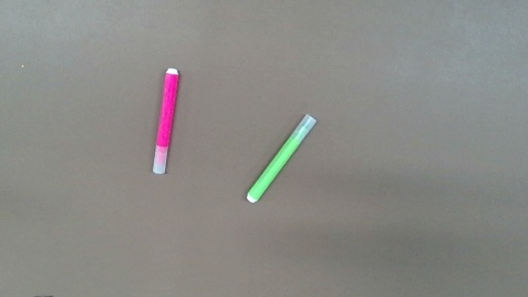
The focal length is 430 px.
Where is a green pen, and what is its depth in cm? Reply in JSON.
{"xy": [279, 157], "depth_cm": 54.4}
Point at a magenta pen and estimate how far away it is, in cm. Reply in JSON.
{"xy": [166, 122], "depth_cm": 53.7}
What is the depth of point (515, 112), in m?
0.533
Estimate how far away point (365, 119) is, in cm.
54.0
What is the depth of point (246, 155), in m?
0.554
